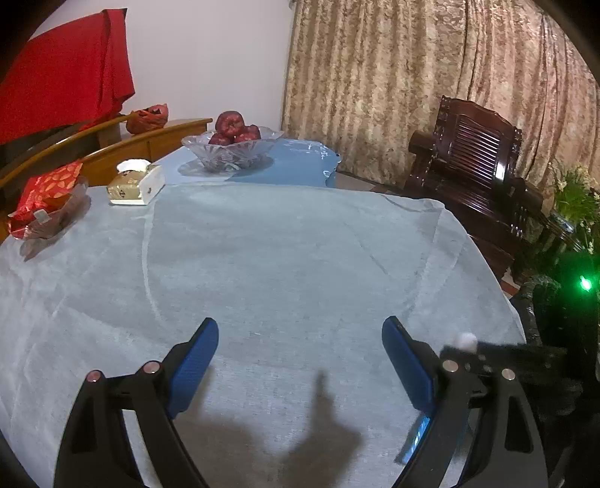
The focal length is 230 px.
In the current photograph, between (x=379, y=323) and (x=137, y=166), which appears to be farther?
(x=137, y=166)

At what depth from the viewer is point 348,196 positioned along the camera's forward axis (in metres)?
0.387

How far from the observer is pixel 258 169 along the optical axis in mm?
549

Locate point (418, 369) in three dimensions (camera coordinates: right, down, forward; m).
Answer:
(0.046, 0.044, 0.072)

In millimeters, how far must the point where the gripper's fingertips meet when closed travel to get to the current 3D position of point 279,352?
73

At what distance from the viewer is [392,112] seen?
1583 millimetres

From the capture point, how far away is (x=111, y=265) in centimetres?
24.0

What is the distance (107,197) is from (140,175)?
167 mm

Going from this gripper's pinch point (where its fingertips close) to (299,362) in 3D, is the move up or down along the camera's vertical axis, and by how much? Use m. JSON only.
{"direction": "down", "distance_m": 0.054}

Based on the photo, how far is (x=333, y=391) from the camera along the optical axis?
0.158 meters

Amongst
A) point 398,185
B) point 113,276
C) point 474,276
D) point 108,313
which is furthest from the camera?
point 398,185

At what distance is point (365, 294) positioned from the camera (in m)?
0.241

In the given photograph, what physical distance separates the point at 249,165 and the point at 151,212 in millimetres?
270

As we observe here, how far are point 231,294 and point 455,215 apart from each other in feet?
3.957

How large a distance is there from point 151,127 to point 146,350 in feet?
4.057

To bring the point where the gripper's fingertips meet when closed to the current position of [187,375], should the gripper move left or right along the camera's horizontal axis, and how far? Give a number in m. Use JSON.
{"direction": "left", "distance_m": 0.045}

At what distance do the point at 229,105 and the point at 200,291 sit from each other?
1.926 metres

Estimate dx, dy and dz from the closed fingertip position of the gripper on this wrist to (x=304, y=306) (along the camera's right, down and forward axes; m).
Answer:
(0.005, 0.015, 0.094)

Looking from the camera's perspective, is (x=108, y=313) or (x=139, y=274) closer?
(x=108, y=313)

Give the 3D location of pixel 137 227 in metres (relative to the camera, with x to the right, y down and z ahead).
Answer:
(-0.272, -0.046, 0.312)

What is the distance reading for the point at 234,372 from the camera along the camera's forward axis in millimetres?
164

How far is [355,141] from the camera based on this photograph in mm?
1904

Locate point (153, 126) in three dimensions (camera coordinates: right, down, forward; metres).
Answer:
(-0.777, -0.687, 0.896)

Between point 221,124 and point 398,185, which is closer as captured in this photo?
point 221,124

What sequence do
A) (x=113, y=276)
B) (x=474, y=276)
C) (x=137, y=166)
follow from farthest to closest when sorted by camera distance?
(x=137, y=166), (x=474, y=276), (x=113, y=276)

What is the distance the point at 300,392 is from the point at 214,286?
141 millimetres

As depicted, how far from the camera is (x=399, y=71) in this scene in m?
1.335
